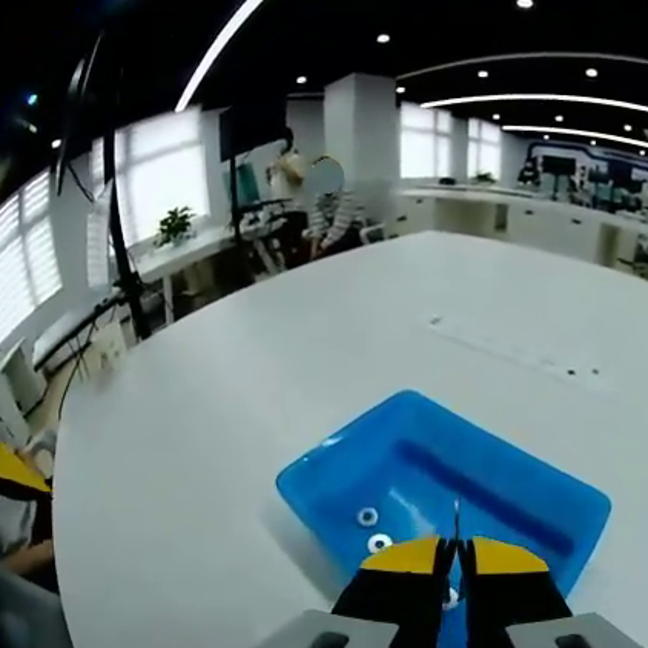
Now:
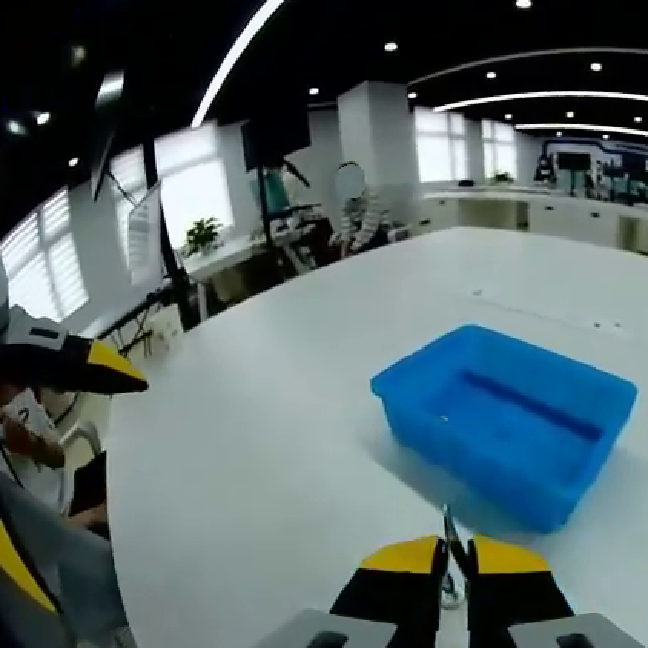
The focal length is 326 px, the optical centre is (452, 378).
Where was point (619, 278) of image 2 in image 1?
[601, 305]
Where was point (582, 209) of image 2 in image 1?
[564, 215]
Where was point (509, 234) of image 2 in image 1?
[483, 242]
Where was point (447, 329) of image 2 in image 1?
[395, 373]
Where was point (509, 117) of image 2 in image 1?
[496, 117]
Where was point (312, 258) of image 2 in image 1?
[280, 254]
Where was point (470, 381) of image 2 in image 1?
[409, 457]
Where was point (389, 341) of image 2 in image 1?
[327, 386]
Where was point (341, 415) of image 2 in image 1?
[263, 489]
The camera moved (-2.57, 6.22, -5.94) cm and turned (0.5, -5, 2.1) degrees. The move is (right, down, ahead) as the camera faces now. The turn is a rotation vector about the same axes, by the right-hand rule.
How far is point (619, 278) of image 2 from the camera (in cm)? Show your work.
In image 1: (601, 305)
Lens distortion: too large to triangulate
Depth by eye ≈ 57.5 cm
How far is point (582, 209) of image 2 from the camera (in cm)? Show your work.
In image 1: (564, 215)
Lens distortion: too large to triangulate
Depth by eye ≈ 210.6 cm
